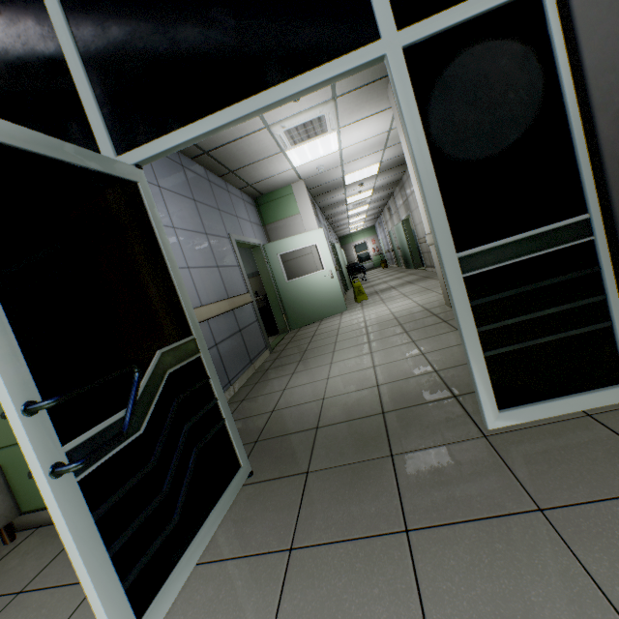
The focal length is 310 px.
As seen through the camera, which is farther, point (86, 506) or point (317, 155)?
point (317, 155)

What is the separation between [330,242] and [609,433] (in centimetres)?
1091

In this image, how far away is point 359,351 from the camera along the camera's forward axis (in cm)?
389

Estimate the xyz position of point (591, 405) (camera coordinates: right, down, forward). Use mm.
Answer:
(1453, 496, 1595)

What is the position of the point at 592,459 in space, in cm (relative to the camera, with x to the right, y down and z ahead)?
(118, 63, 130)

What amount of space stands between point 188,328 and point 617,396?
7.61ft

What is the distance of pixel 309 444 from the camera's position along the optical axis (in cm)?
211

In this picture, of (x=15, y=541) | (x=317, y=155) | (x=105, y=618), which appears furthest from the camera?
(x=317, y=155)

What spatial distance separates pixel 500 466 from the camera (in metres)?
1.41

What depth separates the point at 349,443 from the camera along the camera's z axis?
1976mm

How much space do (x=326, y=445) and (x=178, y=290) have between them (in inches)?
53.4

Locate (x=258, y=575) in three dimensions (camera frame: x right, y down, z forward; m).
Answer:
(-0.21, 1.08, 1.26)

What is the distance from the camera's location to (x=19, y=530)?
221cm

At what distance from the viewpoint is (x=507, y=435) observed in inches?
62.8

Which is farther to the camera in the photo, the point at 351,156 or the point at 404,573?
the point at 351,156

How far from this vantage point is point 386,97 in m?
4.68

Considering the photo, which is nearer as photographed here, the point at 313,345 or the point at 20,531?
the point at 20,531

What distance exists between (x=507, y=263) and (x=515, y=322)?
0.31 meters

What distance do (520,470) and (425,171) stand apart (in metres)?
1.45

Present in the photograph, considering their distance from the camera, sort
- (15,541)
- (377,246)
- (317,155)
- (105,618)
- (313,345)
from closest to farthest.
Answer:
1. (105,618)
2. (15,541)
3. (313,345)
4. (317,155)
5. (377,246)

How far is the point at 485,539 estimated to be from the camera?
1.11 metres

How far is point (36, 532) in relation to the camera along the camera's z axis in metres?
2.12

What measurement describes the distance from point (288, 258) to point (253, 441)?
5.74m
